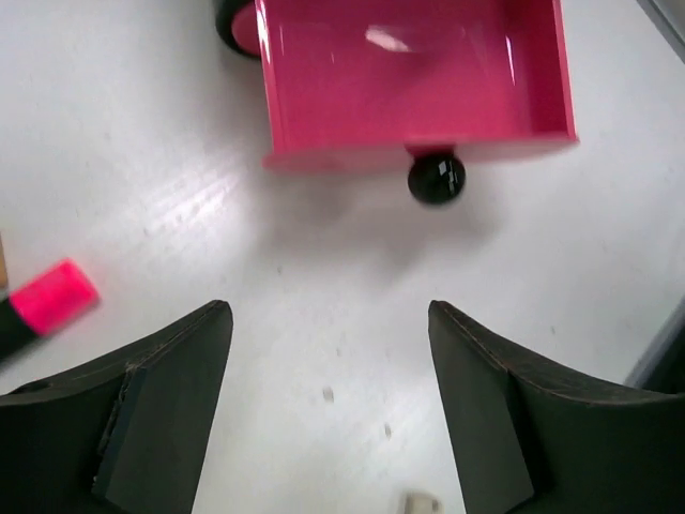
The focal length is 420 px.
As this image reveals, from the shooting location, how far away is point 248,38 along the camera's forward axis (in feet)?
0.838

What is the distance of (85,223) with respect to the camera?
0.776ft

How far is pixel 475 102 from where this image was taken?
9.67 inches

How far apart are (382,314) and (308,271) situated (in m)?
0.057

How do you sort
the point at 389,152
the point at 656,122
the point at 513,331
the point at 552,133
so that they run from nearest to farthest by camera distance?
the point at 389,152 → the point at 552,133 → the point at 513,331 → the point at 656,122

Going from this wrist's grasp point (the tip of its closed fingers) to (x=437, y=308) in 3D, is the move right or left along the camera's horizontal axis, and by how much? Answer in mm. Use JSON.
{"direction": "right", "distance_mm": 36}

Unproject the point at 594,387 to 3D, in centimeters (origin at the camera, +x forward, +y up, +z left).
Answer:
(7.2, -2.1, -4.3)

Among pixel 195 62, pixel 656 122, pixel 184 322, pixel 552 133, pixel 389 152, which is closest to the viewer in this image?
pixel 184 322

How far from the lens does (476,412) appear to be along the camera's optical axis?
9.7 cm

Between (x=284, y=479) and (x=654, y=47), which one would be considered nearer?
(x=284, y=479)

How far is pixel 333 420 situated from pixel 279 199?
0.470ft

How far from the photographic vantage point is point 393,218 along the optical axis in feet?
0.961

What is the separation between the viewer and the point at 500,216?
0.319m

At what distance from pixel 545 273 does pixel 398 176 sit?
0.452 feet

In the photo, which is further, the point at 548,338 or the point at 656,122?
the point at 656,122

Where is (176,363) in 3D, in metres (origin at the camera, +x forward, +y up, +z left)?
(0.102, -0.025, 0.042)

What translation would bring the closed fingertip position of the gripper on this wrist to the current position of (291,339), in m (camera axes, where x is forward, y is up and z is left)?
(0.110, -0.031, 0.028)

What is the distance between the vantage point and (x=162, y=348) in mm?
99

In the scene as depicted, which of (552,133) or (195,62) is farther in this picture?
(195,62)

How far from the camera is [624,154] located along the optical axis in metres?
0.367

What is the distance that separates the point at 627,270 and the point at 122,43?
41.1cm

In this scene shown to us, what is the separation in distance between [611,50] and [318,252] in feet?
1.132

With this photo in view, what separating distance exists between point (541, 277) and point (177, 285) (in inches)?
10.24

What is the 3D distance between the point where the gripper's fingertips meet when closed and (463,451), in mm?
64

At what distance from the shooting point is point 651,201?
0.367 meters

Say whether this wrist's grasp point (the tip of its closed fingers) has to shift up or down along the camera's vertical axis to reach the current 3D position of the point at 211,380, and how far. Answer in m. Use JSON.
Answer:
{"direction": "down", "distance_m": 0.020}

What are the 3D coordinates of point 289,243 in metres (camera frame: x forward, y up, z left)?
(0.269, 0.012, 0.036)
